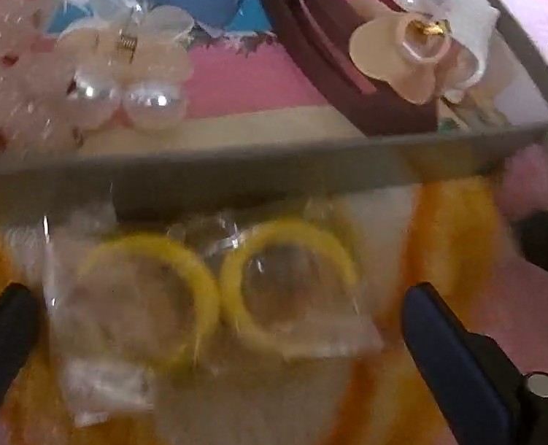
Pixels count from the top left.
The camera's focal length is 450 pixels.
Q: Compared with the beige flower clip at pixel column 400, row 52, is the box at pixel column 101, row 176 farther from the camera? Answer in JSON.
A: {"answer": false}
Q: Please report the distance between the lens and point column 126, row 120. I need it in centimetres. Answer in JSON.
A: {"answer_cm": 12.7}
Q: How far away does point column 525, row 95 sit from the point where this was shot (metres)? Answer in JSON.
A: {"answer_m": 0.191}
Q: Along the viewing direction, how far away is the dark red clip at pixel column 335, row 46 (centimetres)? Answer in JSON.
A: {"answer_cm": 15.9}
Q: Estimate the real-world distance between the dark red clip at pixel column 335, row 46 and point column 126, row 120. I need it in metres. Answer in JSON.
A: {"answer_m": 0.083}
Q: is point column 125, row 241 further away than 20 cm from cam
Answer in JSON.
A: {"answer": false}
